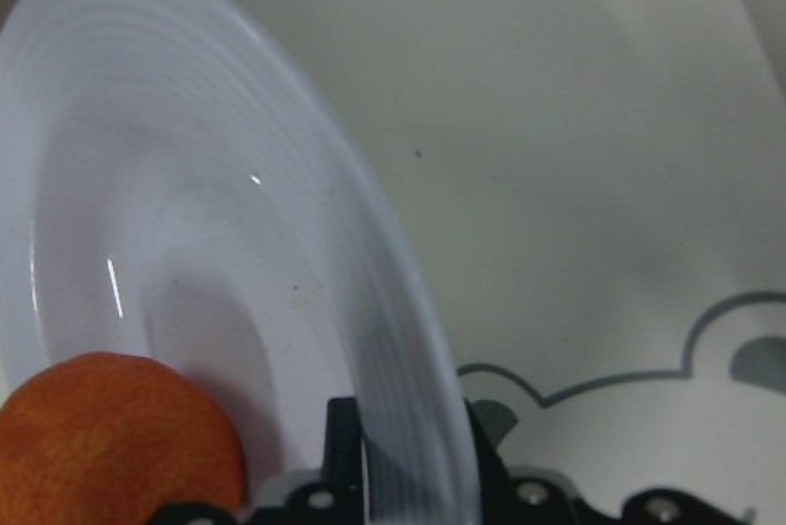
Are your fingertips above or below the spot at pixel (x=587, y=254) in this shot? Below
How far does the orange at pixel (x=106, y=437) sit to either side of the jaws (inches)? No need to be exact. Left: 3 in
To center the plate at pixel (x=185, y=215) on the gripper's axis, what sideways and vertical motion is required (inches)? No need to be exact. Left: 2 in, then up: 2 in
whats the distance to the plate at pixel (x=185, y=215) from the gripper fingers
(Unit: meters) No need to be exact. ~0.08 m
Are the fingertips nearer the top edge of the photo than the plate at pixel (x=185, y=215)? No
